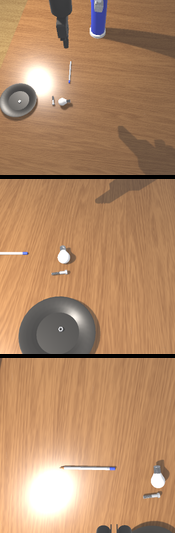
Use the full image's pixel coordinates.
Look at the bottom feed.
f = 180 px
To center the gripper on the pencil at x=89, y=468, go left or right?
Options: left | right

left

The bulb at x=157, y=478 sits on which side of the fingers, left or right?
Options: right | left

right

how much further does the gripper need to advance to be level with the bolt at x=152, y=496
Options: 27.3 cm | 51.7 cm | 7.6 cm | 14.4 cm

27.3 cm

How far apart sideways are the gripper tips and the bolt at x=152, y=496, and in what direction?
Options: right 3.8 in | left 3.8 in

right 3.8 in

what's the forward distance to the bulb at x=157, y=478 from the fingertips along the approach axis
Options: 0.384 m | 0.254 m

0.254 m

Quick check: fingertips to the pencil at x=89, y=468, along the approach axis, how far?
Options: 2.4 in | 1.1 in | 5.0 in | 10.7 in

10.7 in

